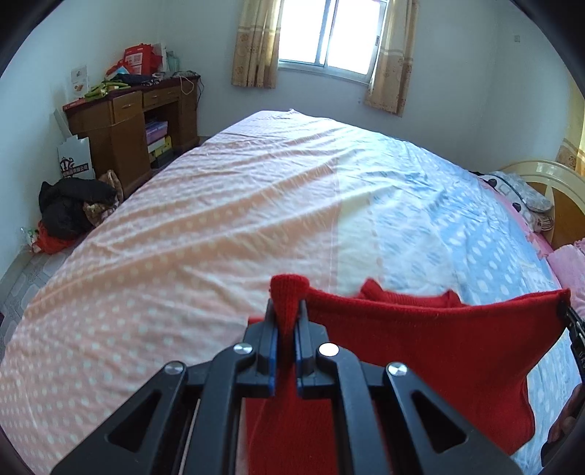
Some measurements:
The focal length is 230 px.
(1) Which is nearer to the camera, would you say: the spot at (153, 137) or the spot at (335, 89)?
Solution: The spot at (153, 137)
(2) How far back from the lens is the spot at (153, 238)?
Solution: About 0.26 metres
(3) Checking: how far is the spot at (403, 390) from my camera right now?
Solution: About 0.05 metres
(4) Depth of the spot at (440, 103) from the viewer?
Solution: About 1.35 metres
